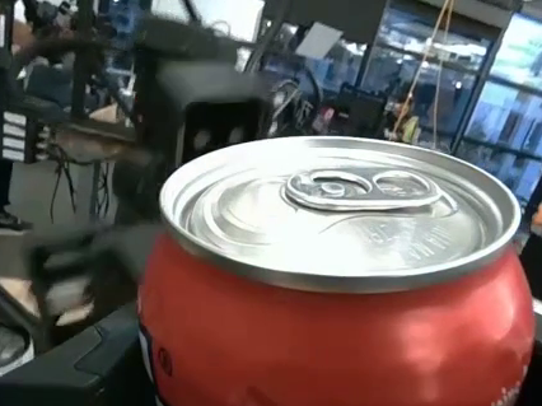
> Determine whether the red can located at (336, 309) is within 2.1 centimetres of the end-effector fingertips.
no
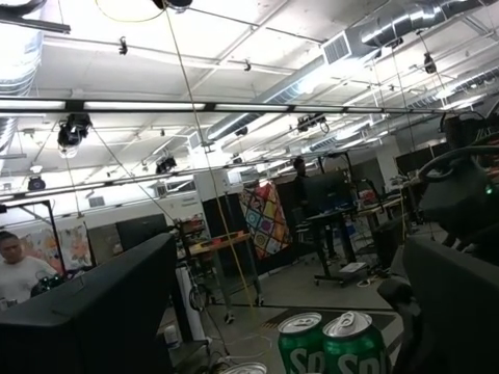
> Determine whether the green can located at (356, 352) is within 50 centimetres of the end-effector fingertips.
yes
